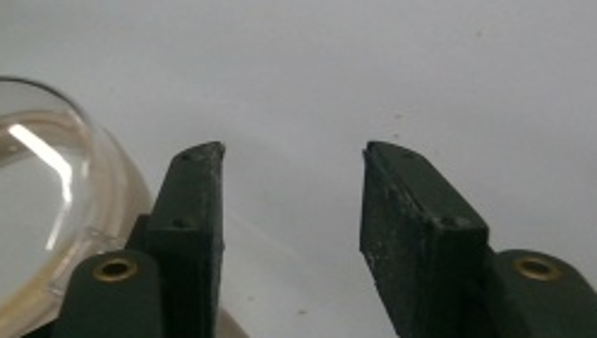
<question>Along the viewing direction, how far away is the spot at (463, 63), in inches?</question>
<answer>Approximately 10.2 in.</answer>
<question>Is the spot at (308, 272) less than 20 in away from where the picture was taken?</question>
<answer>Yes.</answer>
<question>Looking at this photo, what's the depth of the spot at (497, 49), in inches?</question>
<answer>Approximately 10.3 in.</answer>
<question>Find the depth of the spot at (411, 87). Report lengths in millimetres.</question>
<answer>Approximately 256 mm.</answer>
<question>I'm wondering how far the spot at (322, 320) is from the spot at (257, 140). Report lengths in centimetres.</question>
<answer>Approximately 9.4 cm.</answer>
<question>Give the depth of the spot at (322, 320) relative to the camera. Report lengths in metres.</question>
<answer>Approximately 0.197 m.</answer>
